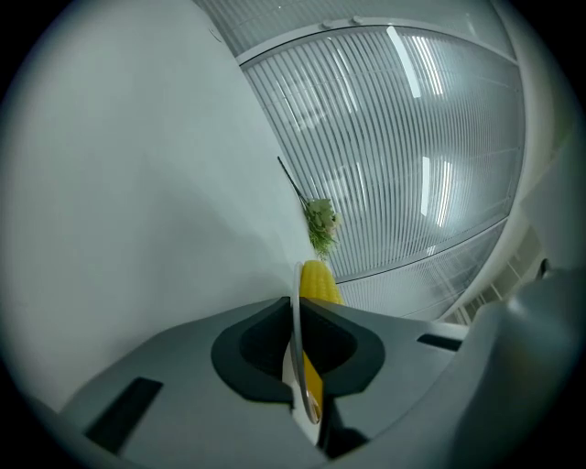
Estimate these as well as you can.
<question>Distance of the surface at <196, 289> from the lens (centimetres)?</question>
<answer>6.8 cm</answer>
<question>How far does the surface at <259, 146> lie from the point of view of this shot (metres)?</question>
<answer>0.226 m</answer>
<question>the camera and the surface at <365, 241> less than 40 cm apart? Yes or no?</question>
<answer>no</answer>
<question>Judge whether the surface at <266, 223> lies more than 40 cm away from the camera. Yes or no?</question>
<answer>no</answer>
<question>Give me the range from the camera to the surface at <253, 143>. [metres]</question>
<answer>0.203 m</answer>
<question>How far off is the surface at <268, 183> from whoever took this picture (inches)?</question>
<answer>8.6 in</answer>
